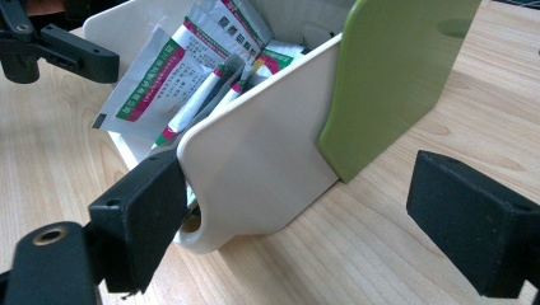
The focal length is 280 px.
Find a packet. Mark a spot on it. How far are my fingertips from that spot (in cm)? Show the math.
Where the fingertips would meet: pixel (291, 168), depth ≈ 11.2 cm
Packet: pixel (166, 75), depth ≈ 17.2 cm
Ahead = object depth − fingertip depth = 17.2 − 11.2 = 6.0 cm
Right of the fingertips ≈ -7.3 cm
Down from the fingertips ≈ -5.4 cm
Total distance = √(ahead² + right² + down²) = √(6.0² + (-7.3)² + (-5.4)²) = 10.9 cm
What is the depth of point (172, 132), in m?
0.158
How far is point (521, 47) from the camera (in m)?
0.279
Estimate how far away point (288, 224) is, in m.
0.183
